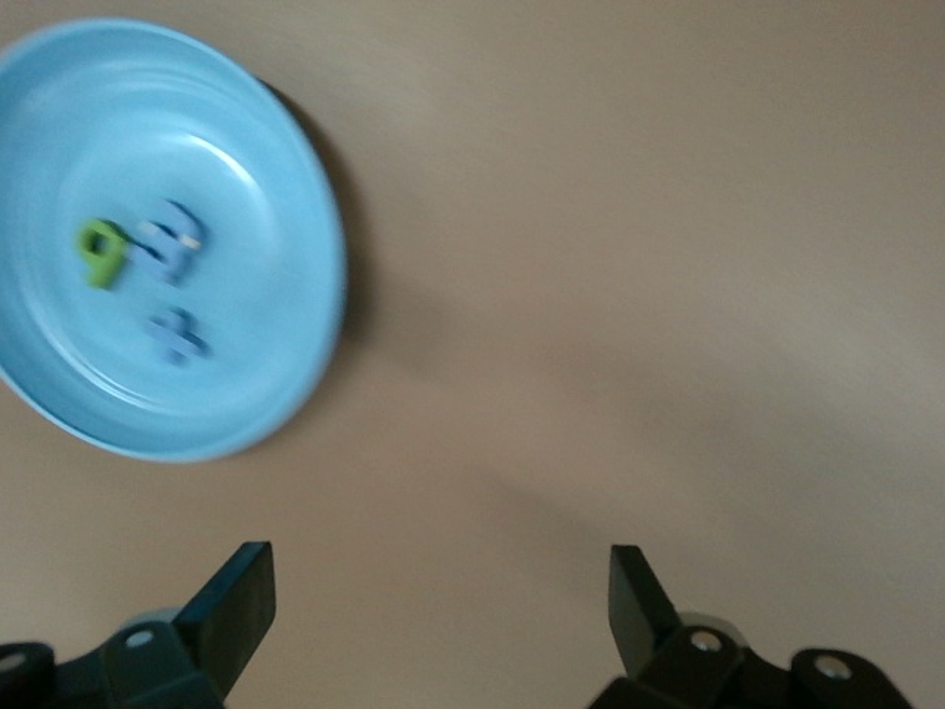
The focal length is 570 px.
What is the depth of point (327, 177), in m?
0.27
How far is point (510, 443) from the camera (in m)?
0.28
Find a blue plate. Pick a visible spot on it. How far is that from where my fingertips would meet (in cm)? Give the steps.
Where the fingertips would meet: pixel (441, 577), depth ≈ 16.4 cm
Blue plate: pixel (282, 194), depth ≈ 26.3 cm
Forward = object depth - fingertip depth = 26.3 - 16.4 = 9.9 cm
Right of the fingertips ≈ -7.9 cm
Down from the fingertips ≈ -13.9 cm
Distance = √(forward² + right² + down²) = √(9.9² + (-7.9)² + (-13.9)²) = 18.8 cm
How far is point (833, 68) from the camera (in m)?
0.23
